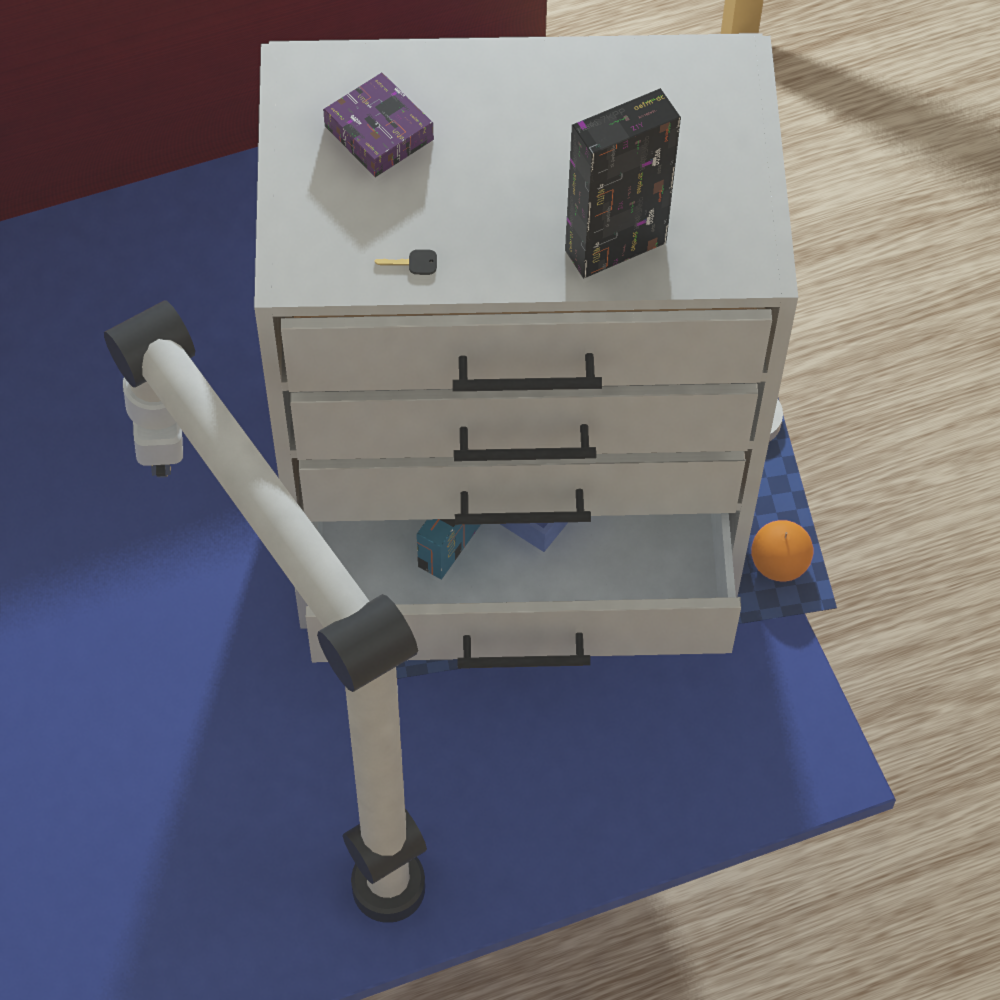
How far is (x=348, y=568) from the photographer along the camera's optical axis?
258.3 centimetres

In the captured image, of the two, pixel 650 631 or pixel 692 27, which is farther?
pixel 692 27

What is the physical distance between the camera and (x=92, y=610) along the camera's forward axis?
8.915 ft

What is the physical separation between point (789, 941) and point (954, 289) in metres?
1.096

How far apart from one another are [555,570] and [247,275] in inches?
24.42

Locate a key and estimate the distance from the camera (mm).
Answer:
(415, 262), 2171 mm

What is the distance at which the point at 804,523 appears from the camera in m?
2.778

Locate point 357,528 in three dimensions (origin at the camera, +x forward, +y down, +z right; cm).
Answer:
(260.7, 3.1, -15.4)

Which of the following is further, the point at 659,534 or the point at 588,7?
the point at 588,7

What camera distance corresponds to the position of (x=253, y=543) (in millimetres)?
2761

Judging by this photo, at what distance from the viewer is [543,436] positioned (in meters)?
2.335

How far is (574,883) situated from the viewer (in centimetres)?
256.3

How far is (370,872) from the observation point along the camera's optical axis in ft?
7.906

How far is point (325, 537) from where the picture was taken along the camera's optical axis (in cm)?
260.1

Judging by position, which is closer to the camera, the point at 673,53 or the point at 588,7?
the point at 673,53

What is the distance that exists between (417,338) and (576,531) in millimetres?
490

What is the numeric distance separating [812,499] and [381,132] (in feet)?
4.896

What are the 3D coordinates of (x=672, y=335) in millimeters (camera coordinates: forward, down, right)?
(2186, -149, 156)
